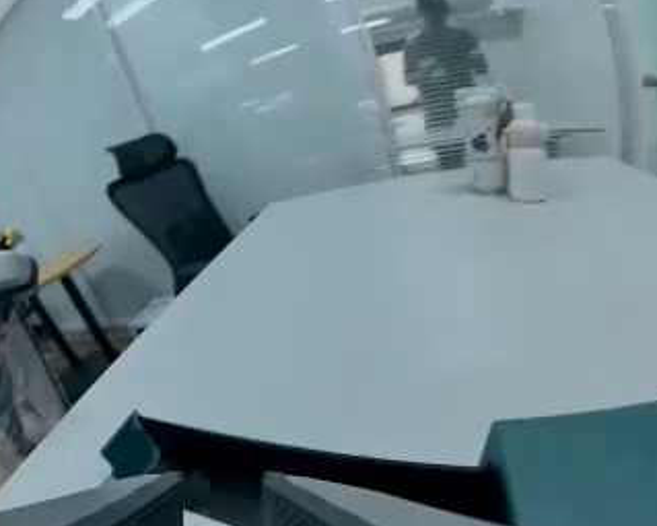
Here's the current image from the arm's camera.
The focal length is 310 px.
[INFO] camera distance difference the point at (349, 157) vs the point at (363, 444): 121.3 cm
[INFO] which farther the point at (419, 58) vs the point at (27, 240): the point at (27, 240)
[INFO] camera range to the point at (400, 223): 57.2 cm
